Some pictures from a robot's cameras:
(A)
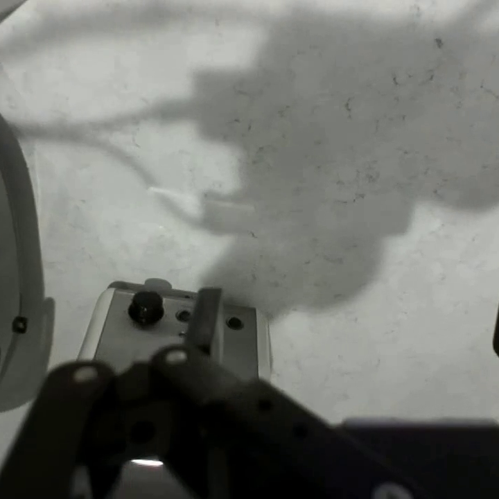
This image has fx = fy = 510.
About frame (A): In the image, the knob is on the left.
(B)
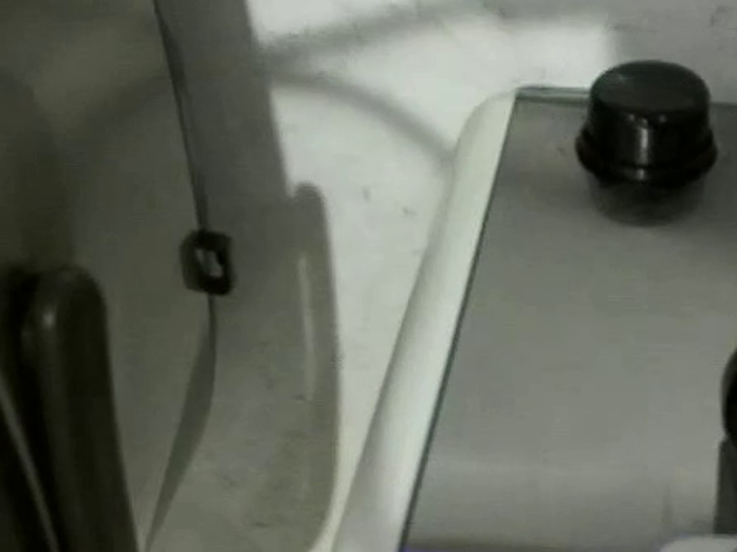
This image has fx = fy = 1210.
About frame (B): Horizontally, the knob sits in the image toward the right.
